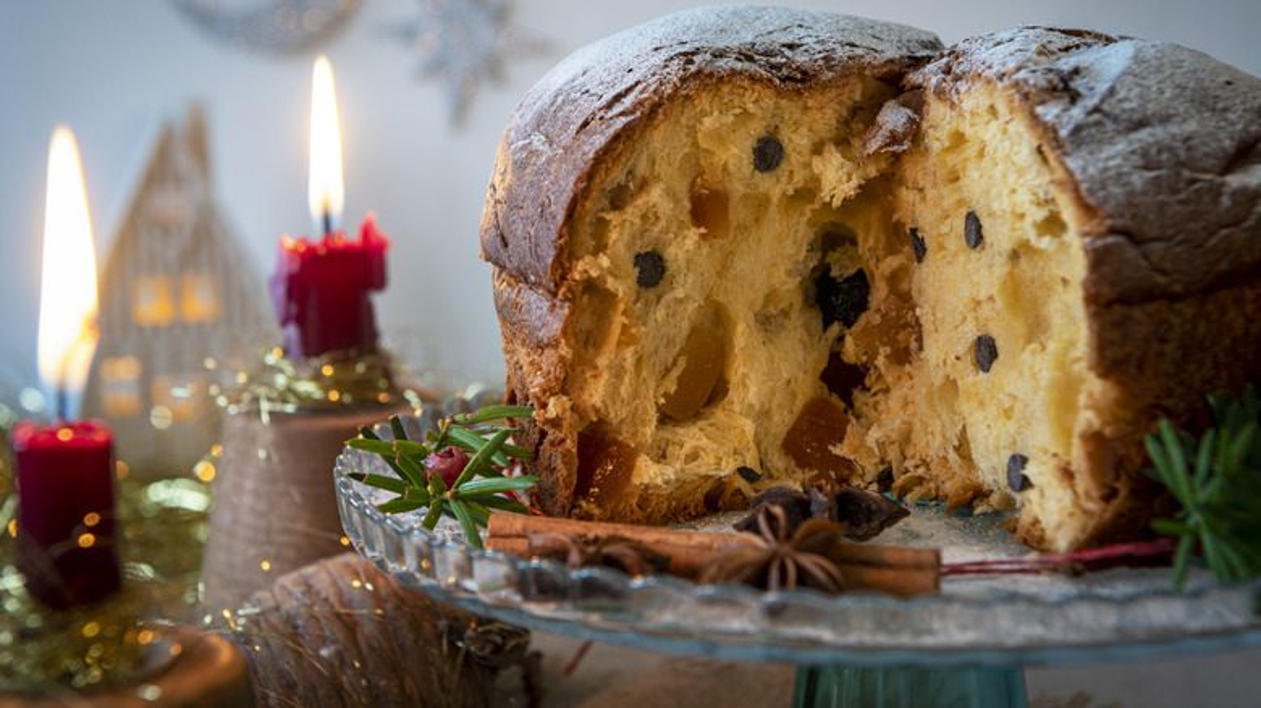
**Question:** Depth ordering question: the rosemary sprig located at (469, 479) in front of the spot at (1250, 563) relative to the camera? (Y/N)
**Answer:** N

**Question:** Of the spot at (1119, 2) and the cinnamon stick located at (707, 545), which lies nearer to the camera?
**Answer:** The cinnamon stick located at (707, 545)

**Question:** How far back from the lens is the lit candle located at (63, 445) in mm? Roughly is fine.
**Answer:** 293 mm

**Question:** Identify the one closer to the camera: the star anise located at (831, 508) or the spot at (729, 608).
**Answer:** The spot at (729, 608)

